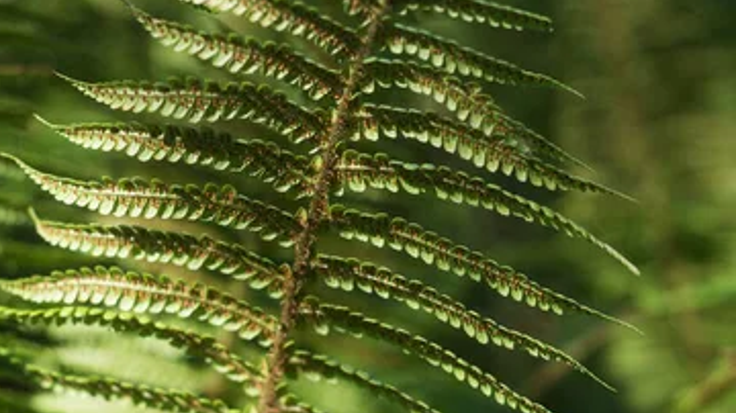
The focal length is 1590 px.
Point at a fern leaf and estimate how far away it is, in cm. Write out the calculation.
Position in the image: (461, 193)
Endpoints: (342, 160), (636, 268)
Size in pixels = √((636 − 342)² + (268 − 160)²) = 313 px
Actual size ≈ 9.0 cm
Depth = focal length × actual size ÷ size in pixels = 1590 × 9.0 ÷ 313 = 45.7 cm
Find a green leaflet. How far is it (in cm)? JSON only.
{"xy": [434, 360], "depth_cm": 47.0}
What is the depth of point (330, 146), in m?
0.464
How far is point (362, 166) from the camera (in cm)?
46.3
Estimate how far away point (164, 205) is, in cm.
46.2
